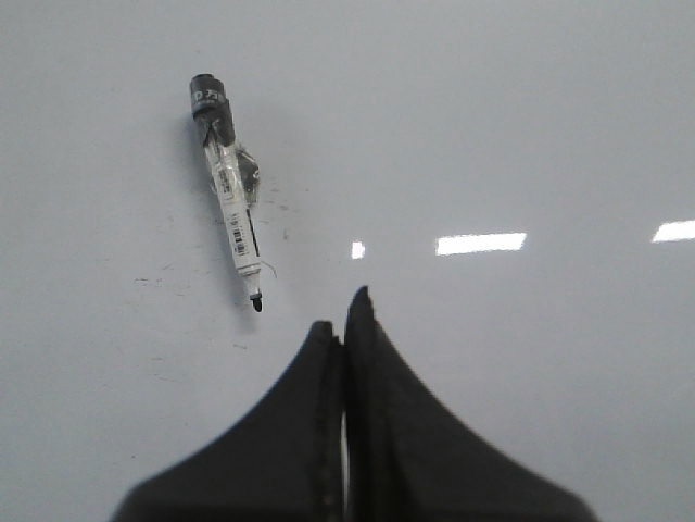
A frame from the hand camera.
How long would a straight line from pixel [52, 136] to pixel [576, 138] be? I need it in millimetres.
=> Around 323 mm
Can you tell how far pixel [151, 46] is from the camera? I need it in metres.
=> Around 0.334 m
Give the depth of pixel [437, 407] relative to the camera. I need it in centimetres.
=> Around 8.5 cm
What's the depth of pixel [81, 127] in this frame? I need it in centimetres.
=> Around 32.6 cm
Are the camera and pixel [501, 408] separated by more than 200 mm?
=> Yep
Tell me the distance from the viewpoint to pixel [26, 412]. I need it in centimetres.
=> Around 31.0 cm
